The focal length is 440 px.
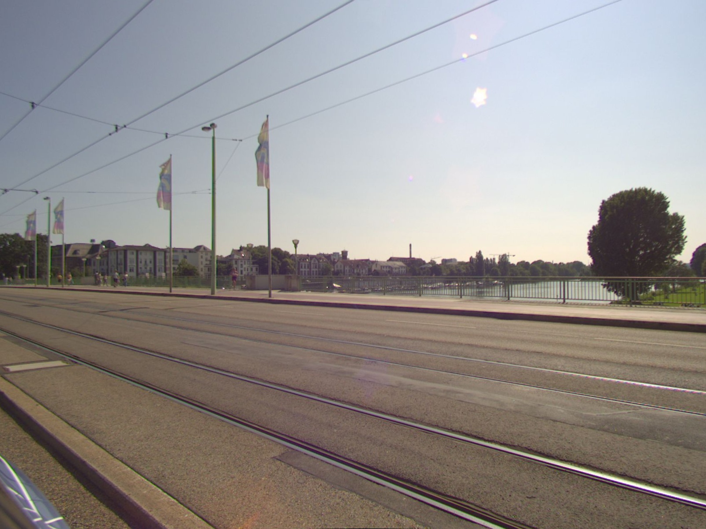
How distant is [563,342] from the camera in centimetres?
900

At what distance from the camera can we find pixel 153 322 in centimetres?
1291

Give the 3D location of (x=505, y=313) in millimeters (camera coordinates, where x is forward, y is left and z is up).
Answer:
(14581, -5098, -1599)

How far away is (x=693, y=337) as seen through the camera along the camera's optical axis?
9.87m

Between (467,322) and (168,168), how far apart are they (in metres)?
27.2

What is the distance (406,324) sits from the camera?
42.1 ft

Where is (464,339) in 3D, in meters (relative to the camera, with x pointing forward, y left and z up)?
(9.58, -2.45, -1.59)

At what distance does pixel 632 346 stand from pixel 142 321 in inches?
500

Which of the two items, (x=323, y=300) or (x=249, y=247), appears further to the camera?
(x=249, y=247)

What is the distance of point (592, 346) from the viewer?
849 centimetres

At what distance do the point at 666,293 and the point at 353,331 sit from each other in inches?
502

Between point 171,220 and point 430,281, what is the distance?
2043 cm

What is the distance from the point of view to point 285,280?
3051cm

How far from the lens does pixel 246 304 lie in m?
23.3

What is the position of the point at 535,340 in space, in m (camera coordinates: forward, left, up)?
(9.24, -3.87, -1.57)

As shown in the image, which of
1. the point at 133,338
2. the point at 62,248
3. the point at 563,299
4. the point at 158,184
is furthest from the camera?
the point at 62,248

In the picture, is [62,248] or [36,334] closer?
[36,334]

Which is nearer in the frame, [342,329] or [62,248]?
[342,329]

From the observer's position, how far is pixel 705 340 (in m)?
9.31

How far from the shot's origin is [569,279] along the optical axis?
715 inches

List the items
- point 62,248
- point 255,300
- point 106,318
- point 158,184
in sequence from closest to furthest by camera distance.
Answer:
point 106,318 < point 255,300 < point 158,184 < point 62,248

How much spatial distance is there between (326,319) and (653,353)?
9058mm

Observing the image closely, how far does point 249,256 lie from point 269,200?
10168 millimetres
